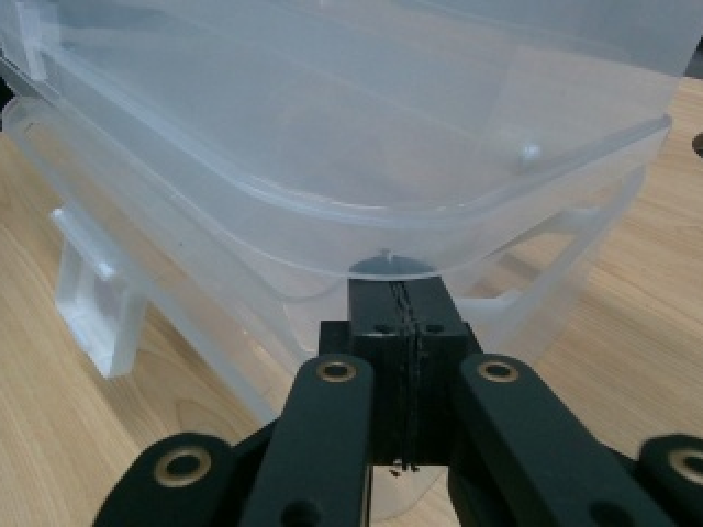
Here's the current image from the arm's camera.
**Question:** What depth does the camera see the spot at pixel [620, 422] at? Use a full sentence.
**Answer:** The spot at pixel [620, 422] sits 8.8 inches from the camera.

**Question:** Find the distance between the spot at pixel [56, 391] and the spot at pixel [620, 422]. Use a full sentence.
**Answer:** The distance from the spot at pixel [56, 391] to the spot at pixel [620, 422] is 11.8 inches.

**Question:** Who is nearer to the camera, the spot at pixel [420, 247] or the spot at pixel [56, 391]? Use a full sentence.
**Answer:** Of the spot at pixel [420, 247] and the spot at pixel [56, 391], the shallower in depth is the spot at pixel [420, 247].

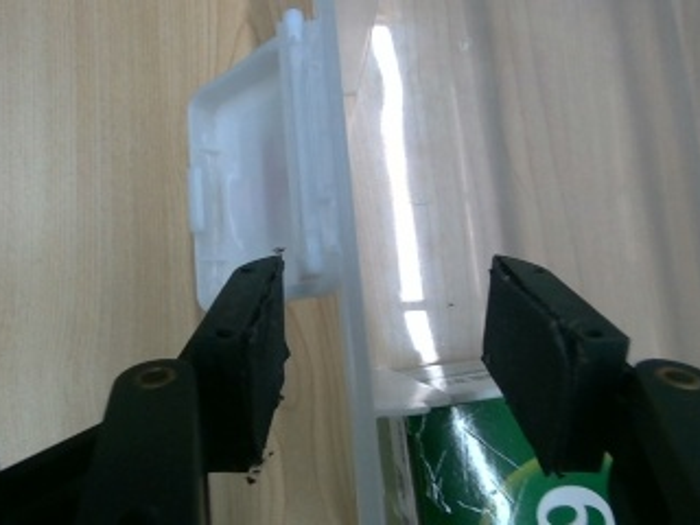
**Question:** What depth does the camera see the spot at pixel [381, 60] at? Use a full sentence.
**Answer:** The spot at pixel [381, 60] sits 8.5 inches from the camera.

**Question:** Find the distance between the spot at pixel [3, 438] and the spot at pixel [154, 388]. Use a full sentence.
**Answer:** The distance from the spot at pixel [3, 438] to the spot at pixel [154, 388] is 6.5 inches.

**Question:** Who is nearer to the camera, the spot at pixel [143, 217] or the spot at pixel [666, 112]? Use a full sentence.
**Answer:** Of the spot at pixel [143, 217] and the spot at pixel [666, 112], the shallower in depth is the spot at pixel [143, 217].

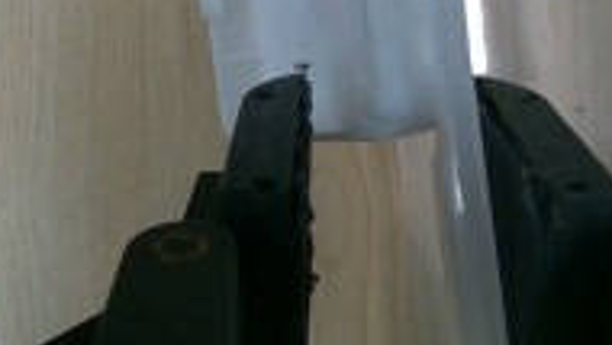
**Question:** What depth does the camera see the spot at pixel [175, 253] at? Use a full sentence.
**Answer:** The spot at pixel [175, 253] sits 2.8 inches from the camera.

**Question:** Find the distance between the spot at pixel [62, 211] and the spot at pixel [481, 62]. Use a full sentence.
**Answer:** The distance from the spot at pixel [62, 211] to the spot at pixel [481, 62] is 4.5 inches.

**Question:** Who is nearer to the camera, the spot at pixel [62, 211] or the spot at pixel [504, 204]? Use a full sentence.
**Answer:** Of the spot at pixel [62, 211] and the spot at pixel [504, 204], the shallower in depth is the spot at pixel [504, 204].

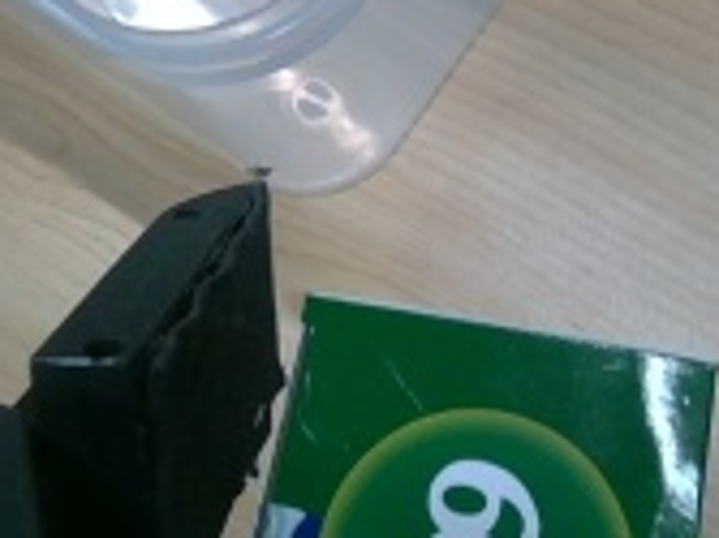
**Question:** What depth does the camera see the spot at pixel [686, 187] at? Use a full sentence.
**Answer:** The spot at pixel [686, 187] sits 9.6 inches from the camera.

**Question:** Find the distance between the spot at pixel [686, 187] and the spot at pixel [355, 367]. Use a full sentence.
**Answer:** The distance from the spot at pixel [686, 187] to the spot at pixel [355, 367] is 4.9 inches.

**Question:** Who is nearer to the camera, the spot at pixel [355, 96] or the spot at pixel [178, 49]? Use a full sentence.
**Answer:** Of the spot at pixel [355, 96] and the spot at pixel [178, 49], the shallower in depth is the spot at pixel [178, 49].

